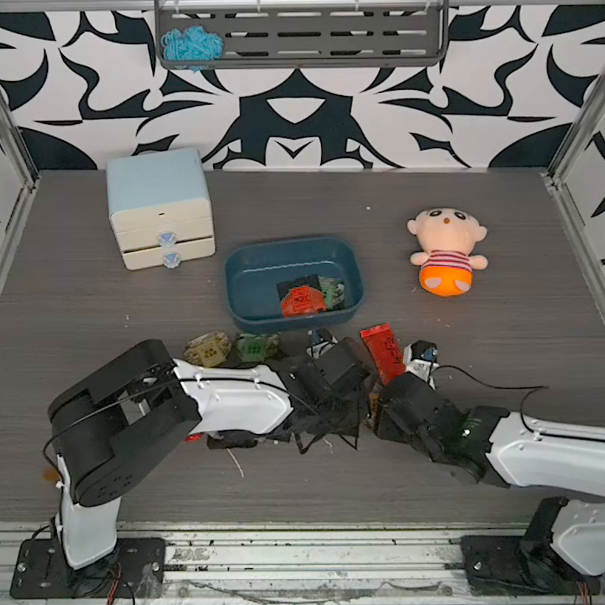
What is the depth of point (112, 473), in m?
0.464
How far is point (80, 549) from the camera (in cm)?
60.5
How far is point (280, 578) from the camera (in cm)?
74.9
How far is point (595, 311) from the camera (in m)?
1.020
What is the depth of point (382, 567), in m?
0.766
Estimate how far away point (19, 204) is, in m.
1.237
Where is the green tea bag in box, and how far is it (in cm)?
(334, 291), 102.6 cm
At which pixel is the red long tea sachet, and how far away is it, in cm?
(382, 345), 95.2 cm
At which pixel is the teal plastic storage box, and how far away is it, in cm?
(254, 270), 105.3 cm
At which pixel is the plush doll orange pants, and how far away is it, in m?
(446, 261), 1.006 m
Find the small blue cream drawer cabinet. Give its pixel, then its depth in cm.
(161, 210), 96.8 cm
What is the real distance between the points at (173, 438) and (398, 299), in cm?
64.6
